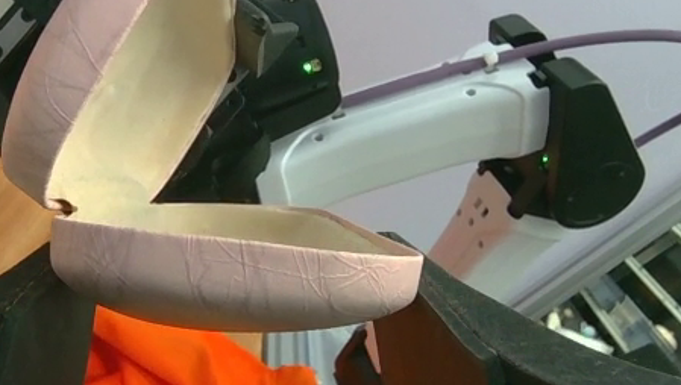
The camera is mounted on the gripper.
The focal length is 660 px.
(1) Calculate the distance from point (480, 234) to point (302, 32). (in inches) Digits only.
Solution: 8.9
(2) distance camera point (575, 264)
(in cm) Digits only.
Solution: 91.6
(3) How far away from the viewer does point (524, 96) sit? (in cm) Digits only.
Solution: 39.6
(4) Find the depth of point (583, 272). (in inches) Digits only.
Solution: 36.0
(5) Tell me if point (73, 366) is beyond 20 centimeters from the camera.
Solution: no
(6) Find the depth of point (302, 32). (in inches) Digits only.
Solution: 12.8
